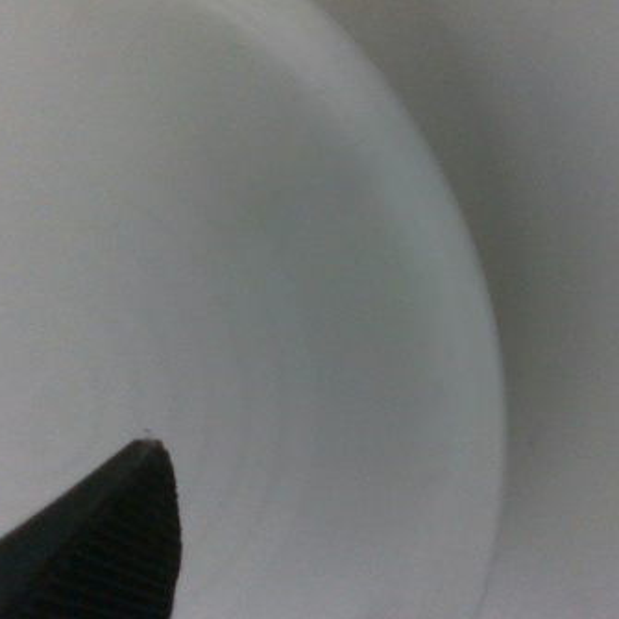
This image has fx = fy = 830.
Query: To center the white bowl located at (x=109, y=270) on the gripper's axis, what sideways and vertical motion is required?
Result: left 0.060 meters, up 0.018 meters
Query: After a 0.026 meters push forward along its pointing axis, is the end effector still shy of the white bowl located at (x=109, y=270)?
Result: yep
